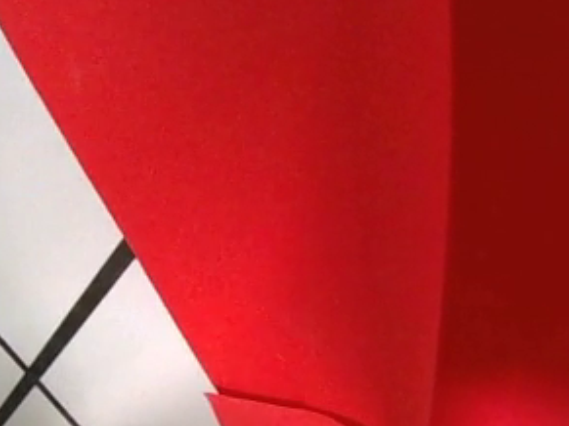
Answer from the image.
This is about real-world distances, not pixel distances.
(1) How far do you reckon the point at (526, 90) is from the point at (122, 370)? Tell me briefly.
Solution: I get 118 mm.
(2) What's the distance from my viewpoint to the point at (274, 49)? Tell me briefly.
Solution: Depth: 99 mm.
(3) Is the point at (235, 10) at less than 200 mm from the camera? (Y/N)
Solution: Y
(4) Going by depth from the camera, is the point at (526, 90) the nearer one relative to the point at (309, 143)? (Y/N)
Solution: Y
(5) Please tell me the depth of the point at (282, 96) as seen from the camera. Tell me briefly.
Solution: I'd say 102 mm.
